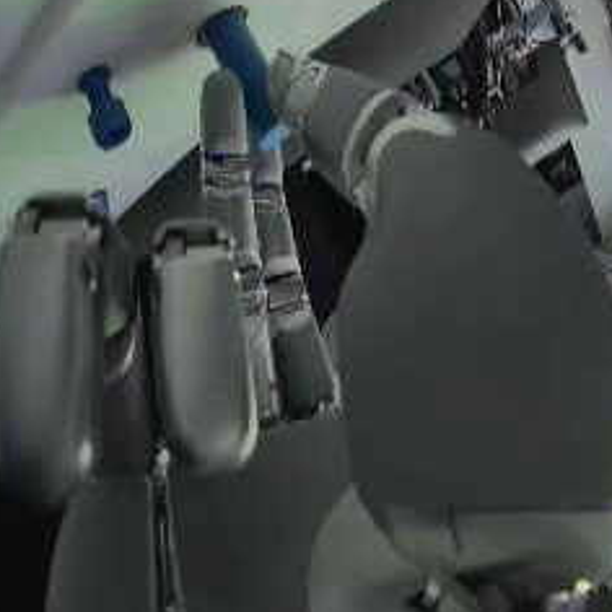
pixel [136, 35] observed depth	9.2 cm
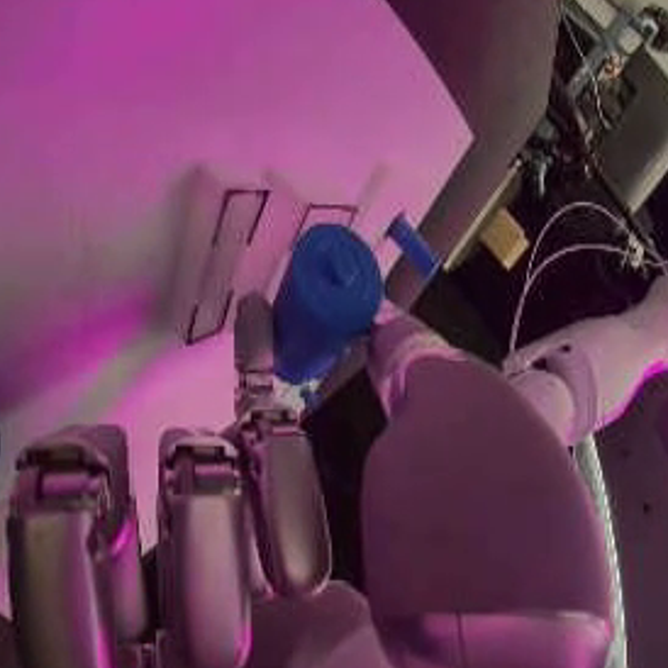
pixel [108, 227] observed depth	7.7 cm
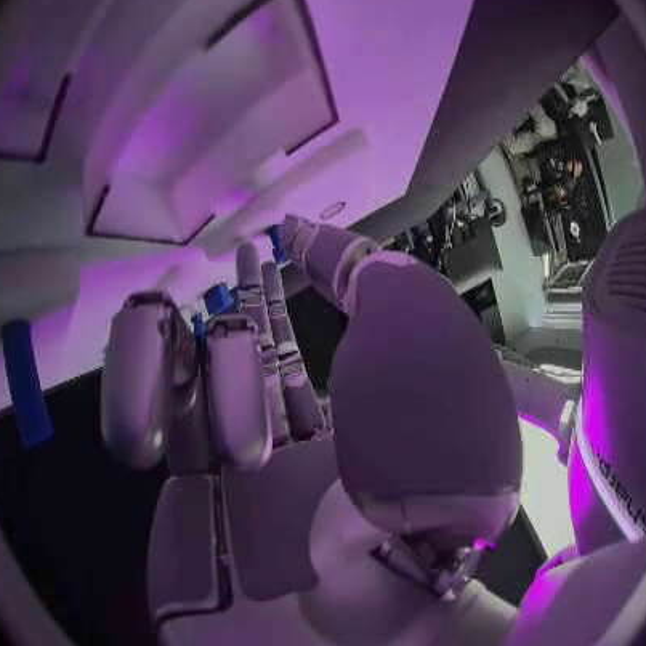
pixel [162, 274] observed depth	11.7 cm
